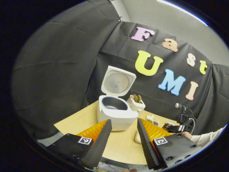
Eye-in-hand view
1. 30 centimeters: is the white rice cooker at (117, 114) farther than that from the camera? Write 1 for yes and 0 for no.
1
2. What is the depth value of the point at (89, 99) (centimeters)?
119.7
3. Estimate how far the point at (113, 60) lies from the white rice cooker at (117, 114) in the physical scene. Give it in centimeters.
82.1
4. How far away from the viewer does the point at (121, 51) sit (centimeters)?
94.5
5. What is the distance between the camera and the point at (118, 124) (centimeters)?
41.4
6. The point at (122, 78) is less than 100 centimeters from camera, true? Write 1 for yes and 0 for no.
1
